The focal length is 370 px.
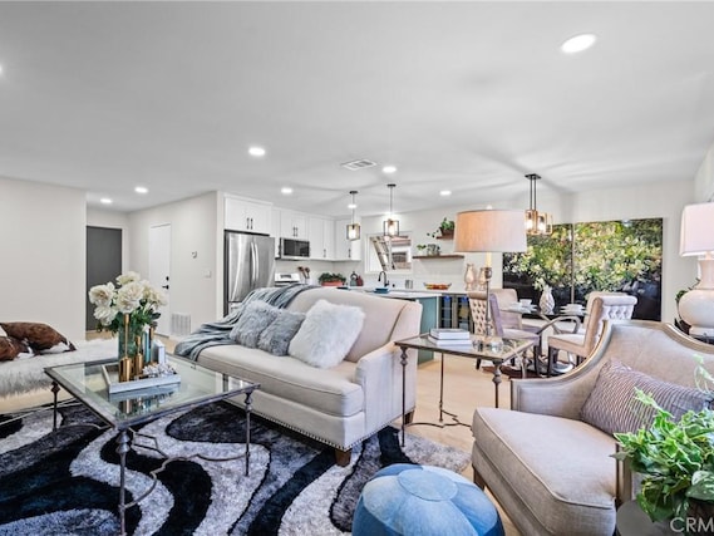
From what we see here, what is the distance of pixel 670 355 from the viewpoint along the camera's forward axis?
1.71 meters

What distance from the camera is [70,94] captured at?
7.94 ft

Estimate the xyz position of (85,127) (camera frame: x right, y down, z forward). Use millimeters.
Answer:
(-2272, -1176, 2975)

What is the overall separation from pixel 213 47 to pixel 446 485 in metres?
2.34

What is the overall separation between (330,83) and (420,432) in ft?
8.05

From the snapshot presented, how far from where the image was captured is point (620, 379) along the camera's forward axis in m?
1.65

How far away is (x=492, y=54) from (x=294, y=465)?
258cm

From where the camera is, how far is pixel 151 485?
1.87m

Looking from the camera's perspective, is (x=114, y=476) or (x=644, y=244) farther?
(x=644, y=244)

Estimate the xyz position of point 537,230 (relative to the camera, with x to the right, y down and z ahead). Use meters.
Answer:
(2.13, -0.45, 4.46)

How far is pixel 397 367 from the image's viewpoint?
258cm

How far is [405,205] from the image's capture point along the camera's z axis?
654 cm

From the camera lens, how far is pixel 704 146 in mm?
3562

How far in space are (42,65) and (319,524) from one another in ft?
9.58

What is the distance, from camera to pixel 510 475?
4.68 feet

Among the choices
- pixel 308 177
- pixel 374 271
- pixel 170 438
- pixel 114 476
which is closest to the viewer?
pixel 114 476

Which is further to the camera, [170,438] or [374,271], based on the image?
[374,271]

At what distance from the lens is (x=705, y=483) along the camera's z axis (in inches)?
27.8

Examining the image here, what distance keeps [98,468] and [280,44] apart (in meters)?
2.55

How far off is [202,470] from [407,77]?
2.61m

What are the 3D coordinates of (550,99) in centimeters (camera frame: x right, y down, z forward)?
(132, -116, 259)

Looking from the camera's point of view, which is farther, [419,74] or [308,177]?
[308,177]

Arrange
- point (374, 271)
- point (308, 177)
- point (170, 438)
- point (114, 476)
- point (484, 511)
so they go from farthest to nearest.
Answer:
1. point (374, 271)
2. point (308, 177)
3. point (170, 438)
4. point (114, 476)
5. point (484, 511)
